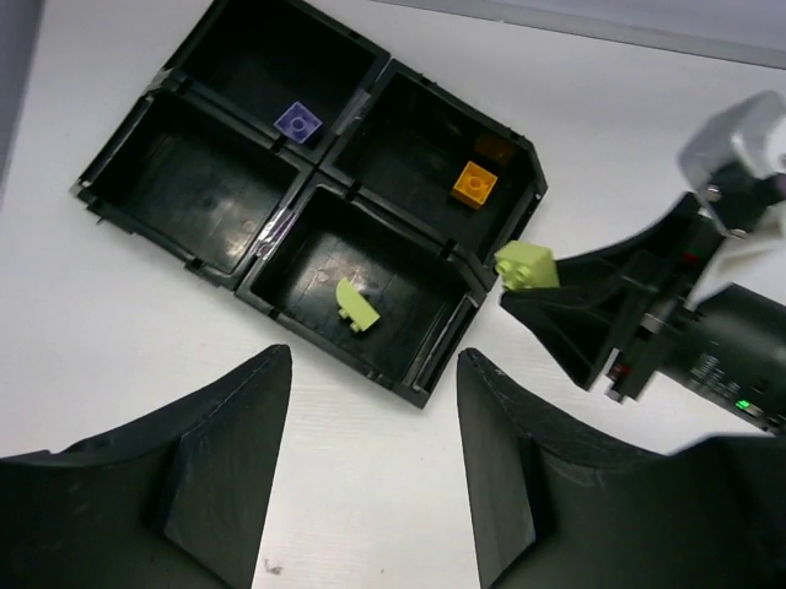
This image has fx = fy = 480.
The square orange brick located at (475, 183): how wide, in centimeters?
3.3 centimeters

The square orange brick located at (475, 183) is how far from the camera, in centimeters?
45.8 centimeters

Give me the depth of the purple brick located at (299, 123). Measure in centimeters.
44.8 centimeters

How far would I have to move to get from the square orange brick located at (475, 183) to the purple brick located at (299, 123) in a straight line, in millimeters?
176 millimeters

